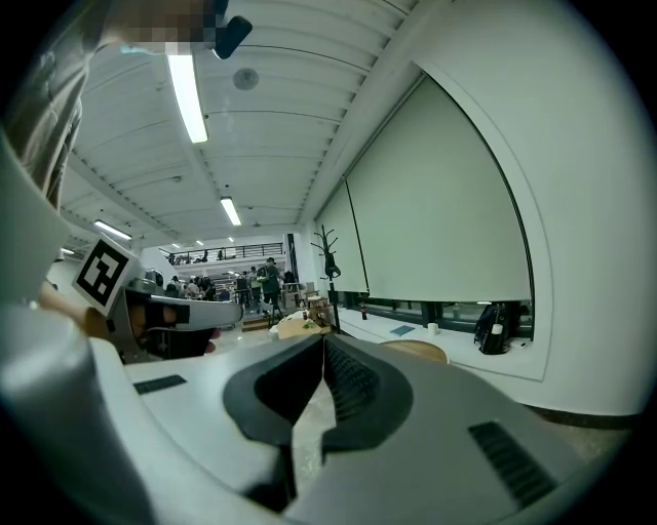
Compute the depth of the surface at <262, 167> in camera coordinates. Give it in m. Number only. 2.212
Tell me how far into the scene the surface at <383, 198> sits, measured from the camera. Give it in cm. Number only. 161.0
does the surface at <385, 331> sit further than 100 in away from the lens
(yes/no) No
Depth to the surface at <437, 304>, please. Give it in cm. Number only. 132.4
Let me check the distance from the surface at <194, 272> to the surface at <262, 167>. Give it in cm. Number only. 429.7
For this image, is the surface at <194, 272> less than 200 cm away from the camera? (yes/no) No
